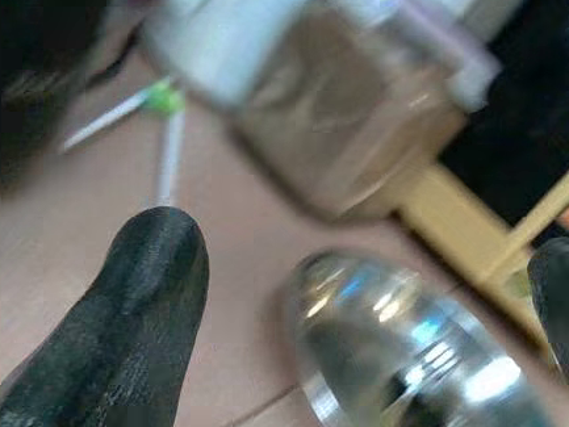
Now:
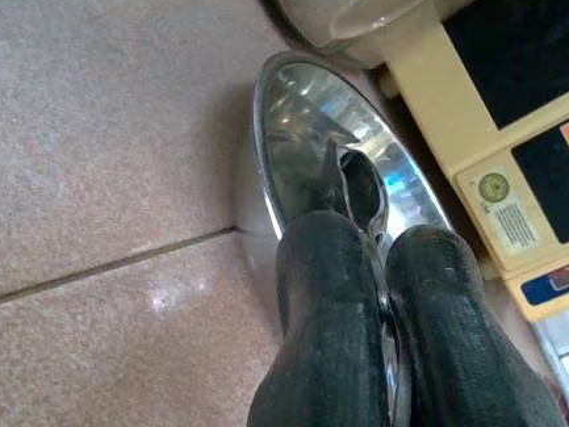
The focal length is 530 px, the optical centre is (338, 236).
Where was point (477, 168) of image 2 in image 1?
[503, 271]
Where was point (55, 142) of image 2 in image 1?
hidden
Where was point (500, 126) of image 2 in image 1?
[512, 227]
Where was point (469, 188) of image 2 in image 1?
[502, 287]
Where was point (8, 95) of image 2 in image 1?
hidden
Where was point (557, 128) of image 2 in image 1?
[558, 217]
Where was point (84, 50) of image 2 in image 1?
hidden
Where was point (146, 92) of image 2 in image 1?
[217, 300]
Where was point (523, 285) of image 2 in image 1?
out of view
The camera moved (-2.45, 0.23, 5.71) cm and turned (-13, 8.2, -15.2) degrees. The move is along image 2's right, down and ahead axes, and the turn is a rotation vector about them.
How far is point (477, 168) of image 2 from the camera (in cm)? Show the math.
In image 1: (503, 271)
Lens distortion: small
Corrected for the turn = (503, 271) rotated by (13, -8.2, 15.2) degrees = (425, 183)
Parallax in x = 425 - 477 = -52 px
Pixels from centre = 425 - 338 = 87 px
Depth = (focal length * move right - pixels from centre * move ahead) / parallax = (530 * (-2.45) - 87 * 5.71) / (-52) = (-1298.5 - 496.77) / (-52) = -1795.27 / (-52) = 34.5 cm
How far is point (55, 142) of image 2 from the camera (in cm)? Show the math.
In image 1: hidden, so can't triangulate
Depth: about 13.0 cm
